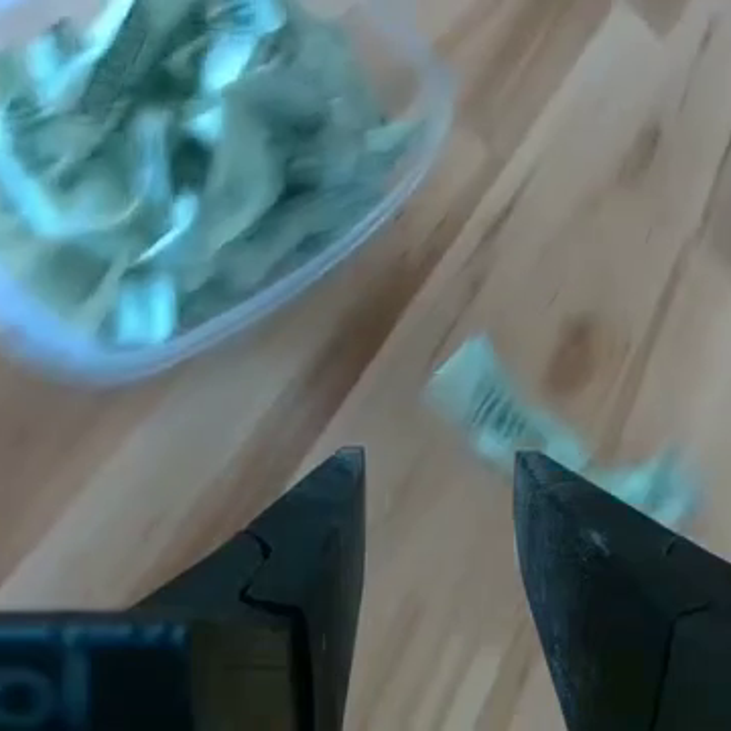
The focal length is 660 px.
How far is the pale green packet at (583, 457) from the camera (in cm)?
23.5
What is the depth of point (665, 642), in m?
0.061
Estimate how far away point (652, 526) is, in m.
0.079
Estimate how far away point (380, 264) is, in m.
0.228
